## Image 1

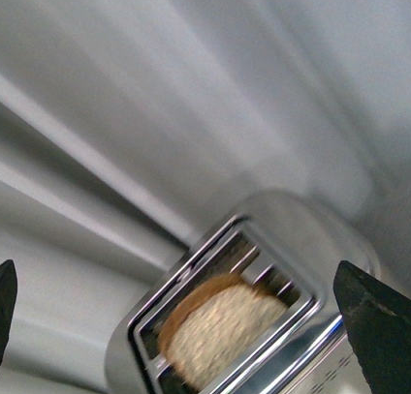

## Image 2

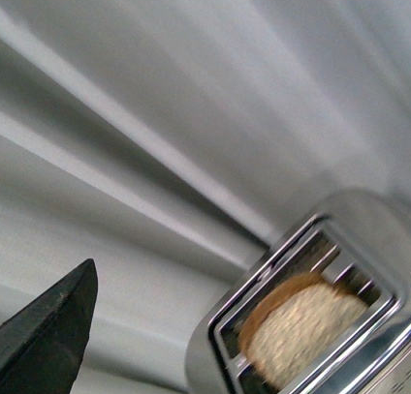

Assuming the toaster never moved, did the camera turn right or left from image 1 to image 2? left
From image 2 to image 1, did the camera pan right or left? right
